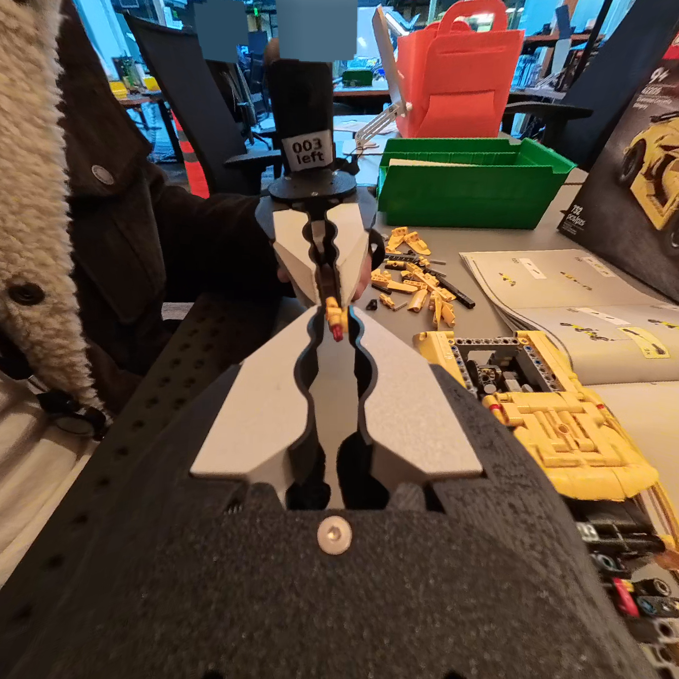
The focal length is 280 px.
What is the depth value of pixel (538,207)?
47.5 cm
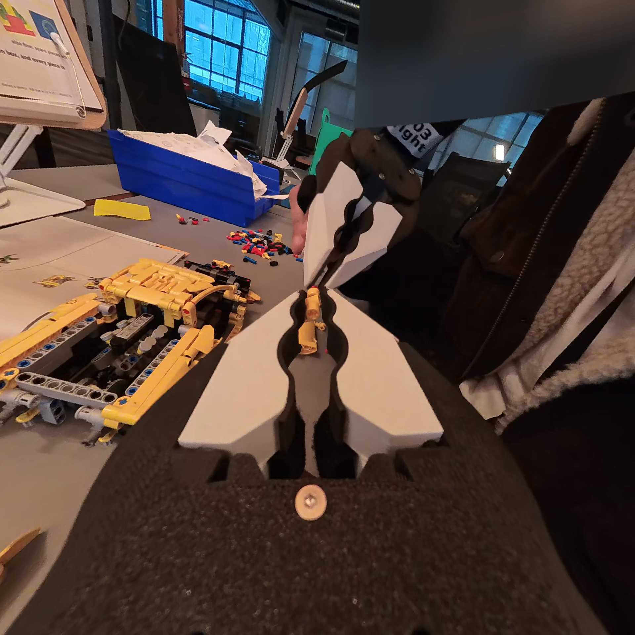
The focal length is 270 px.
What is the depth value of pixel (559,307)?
22.5 cm
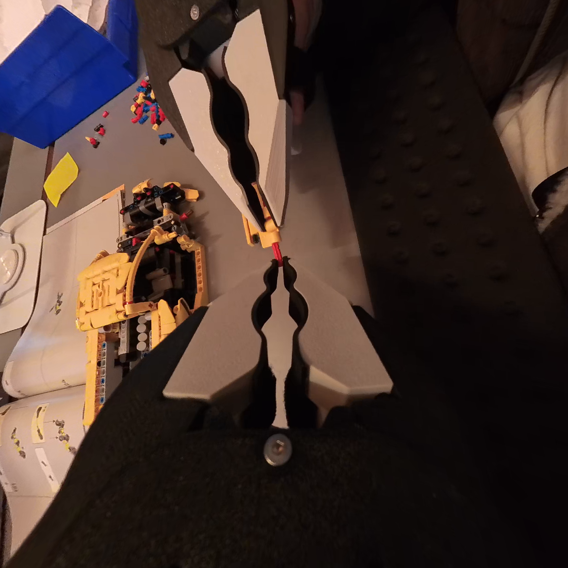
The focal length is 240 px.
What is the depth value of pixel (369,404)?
6.2 cm
